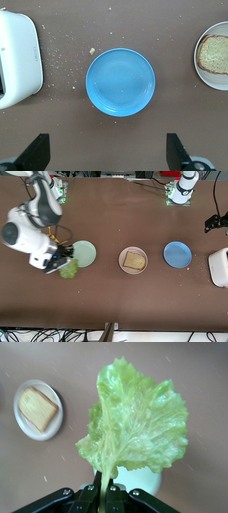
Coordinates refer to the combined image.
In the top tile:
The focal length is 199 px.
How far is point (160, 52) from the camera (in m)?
0.583
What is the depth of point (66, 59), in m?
0.580
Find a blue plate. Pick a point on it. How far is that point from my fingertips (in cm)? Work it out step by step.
Where the fingertips would meet: pixel (108, 137), depth: about 16.4 cm
Blue plate: pixel (120, 82), depth: about 58.5 cm
Ahead = object depth - fingertip depth = 58.5 - 16.4 = 42.1 cm
Right of the fingertips: about 0.8 cm
Down from the fingertips: about -0.5 cm
Total distance = sqrt(ahead^2 + right^2 + down^2) = sqrt(42.1^2 + 0.8^2 + (-0.5)^2) = 42.1 cm
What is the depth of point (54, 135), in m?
0.604
